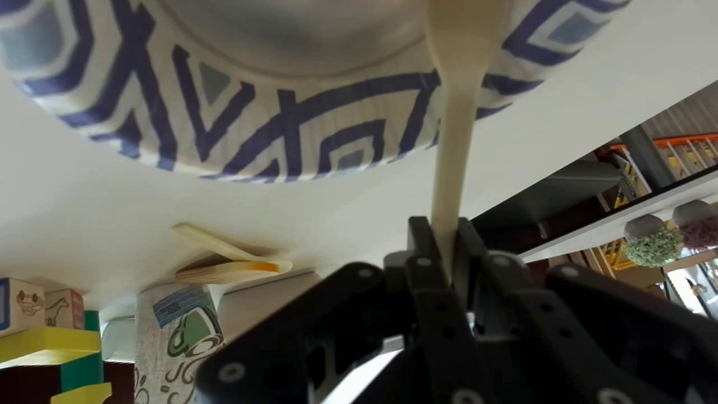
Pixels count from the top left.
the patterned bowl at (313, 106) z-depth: 6 inches
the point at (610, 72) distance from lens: 9 inches
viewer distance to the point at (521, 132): 11 inches
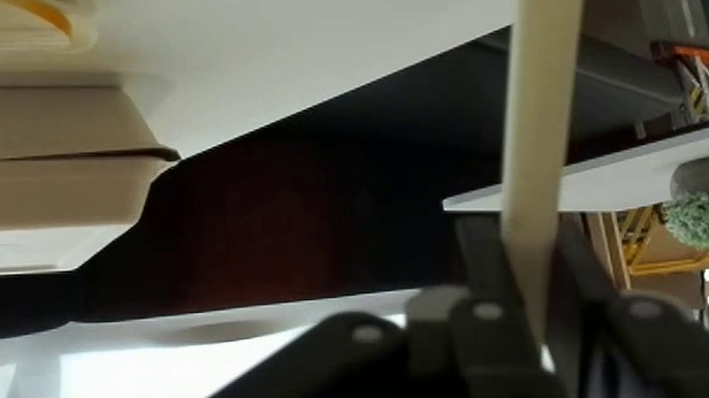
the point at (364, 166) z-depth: 69 inches
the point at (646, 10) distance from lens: 104 inches
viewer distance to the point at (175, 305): 56 inches
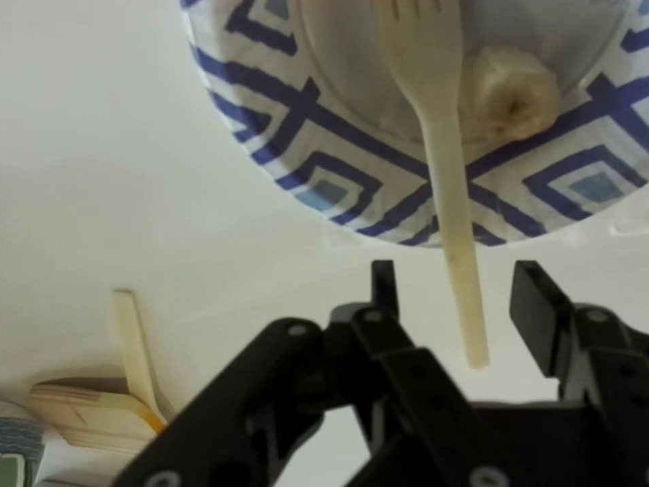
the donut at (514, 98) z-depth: 6 inches
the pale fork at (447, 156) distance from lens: 6 inches
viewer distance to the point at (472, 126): 6 inches
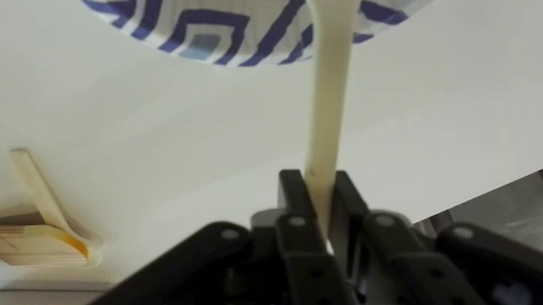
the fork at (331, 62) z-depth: 6 inches
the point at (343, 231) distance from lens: 6 inches
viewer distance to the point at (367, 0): 7 inches
